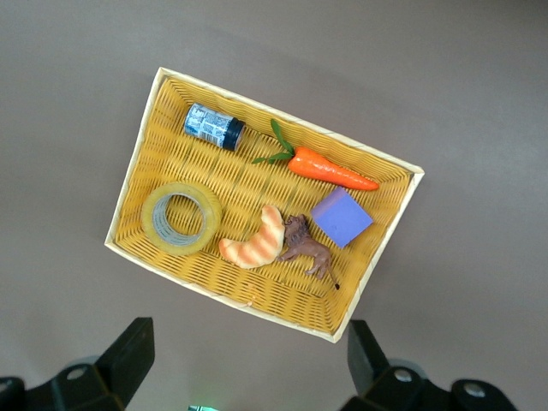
the croissant range from camera:
518 millimeters
